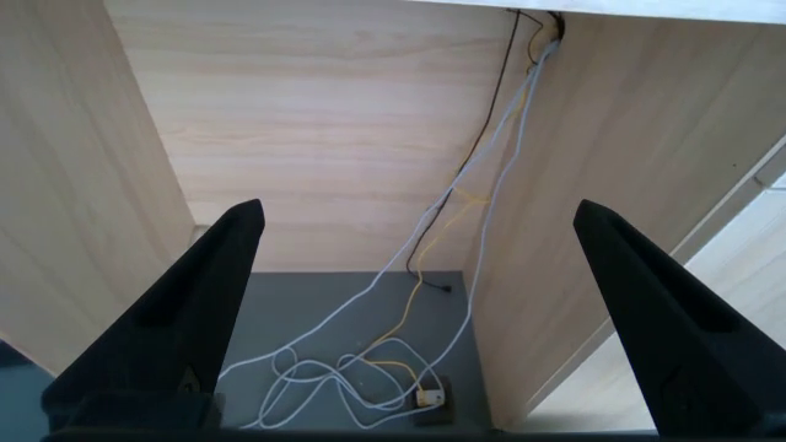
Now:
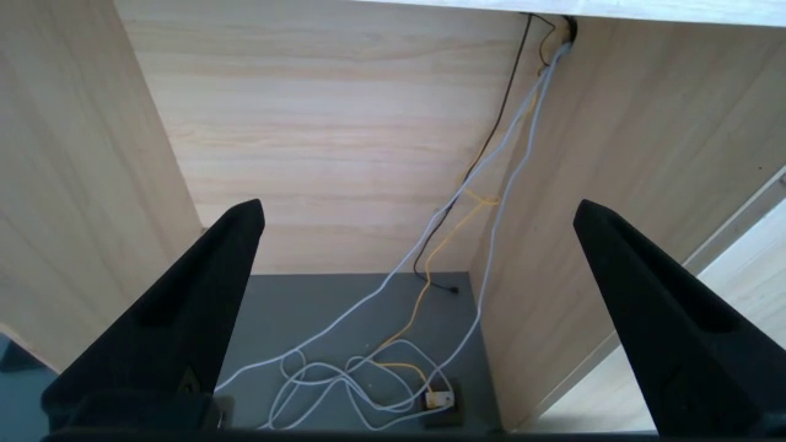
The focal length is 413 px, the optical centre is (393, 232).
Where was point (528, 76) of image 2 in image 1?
[517, 75]
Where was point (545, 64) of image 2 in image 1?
[534, 62]
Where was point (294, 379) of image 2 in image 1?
[285, 377]
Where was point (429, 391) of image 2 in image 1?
[419, 389]
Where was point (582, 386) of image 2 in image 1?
[569, 383]
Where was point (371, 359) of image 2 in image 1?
[362, 357]
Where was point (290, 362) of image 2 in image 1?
[281, 360]
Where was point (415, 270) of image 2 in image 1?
[408, 269]
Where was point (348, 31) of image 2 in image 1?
[336, 29]
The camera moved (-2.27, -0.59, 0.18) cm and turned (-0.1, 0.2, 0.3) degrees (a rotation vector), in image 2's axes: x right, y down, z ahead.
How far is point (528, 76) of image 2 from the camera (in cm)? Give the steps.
In image 1: (517, 75)
Lens distortion: small
With the camera's turn undone = (517, 75) rotated by (0.1, -0.2, -0.3) degrees = (515, 74)
Shift in x = 515 - 528 = -13 px
Pixels from centre = 515 - 393 = 122 px
Depth = (focal length · move right - pixels from centre · move ahead) / shift = (413 · (-2.27) - 122 · 0.18) / (-13) = (-937.51 - 21.96) / (-13) = -959.47 / (-13) = 73.8 cm
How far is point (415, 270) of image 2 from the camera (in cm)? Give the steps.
In image 1: (408, 269)
Lens distortion: small
With the camera's turn undone = (408, 269) rotated by (0.1, -0.2, -0.3) degrees = (407, 268)
Shift in x = 407 - 415 = -8 px, too small to triangulate
Depth ≈ 117.1 cm
